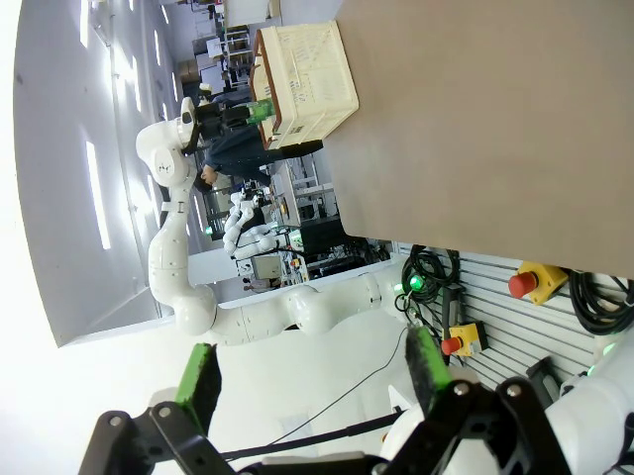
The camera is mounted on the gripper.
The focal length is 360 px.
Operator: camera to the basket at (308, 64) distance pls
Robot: 0.781 metres
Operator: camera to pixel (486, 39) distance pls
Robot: 0.369 metres
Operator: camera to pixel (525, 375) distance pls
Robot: 0.636 metres
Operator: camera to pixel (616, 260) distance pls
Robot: 0.277 metres
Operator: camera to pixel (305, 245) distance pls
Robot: 3.333 metres
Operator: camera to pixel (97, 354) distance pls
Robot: 1.911 metres
